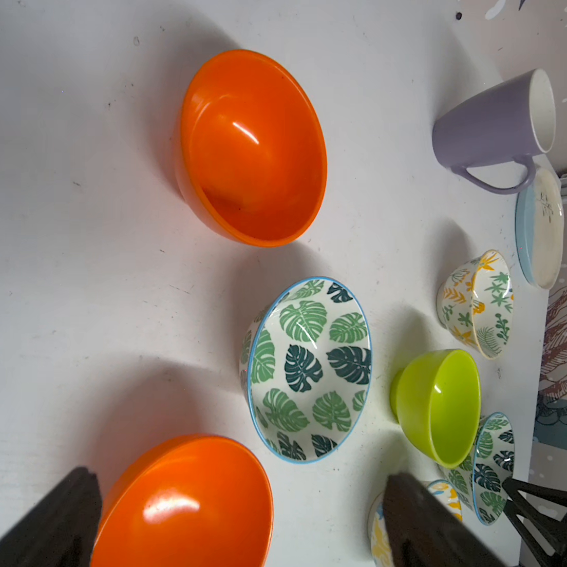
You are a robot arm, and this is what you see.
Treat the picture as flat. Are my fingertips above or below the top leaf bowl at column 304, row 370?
below
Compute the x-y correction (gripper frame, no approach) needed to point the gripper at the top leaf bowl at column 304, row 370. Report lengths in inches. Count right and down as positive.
1.9, 3.9
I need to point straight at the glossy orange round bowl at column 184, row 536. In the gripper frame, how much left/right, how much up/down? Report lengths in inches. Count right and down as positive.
-1.6, 5.9
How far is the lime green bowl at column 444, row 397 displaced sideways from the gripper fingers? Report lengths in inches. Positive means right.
8.8
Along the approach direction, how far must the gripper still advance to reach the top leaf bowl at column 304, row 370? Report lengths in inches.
6.6
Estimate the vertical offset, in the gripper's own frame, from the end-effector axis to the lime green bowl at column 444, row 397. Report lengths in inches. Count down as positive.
7.4
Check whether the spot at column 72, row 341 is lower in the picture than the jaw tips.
no
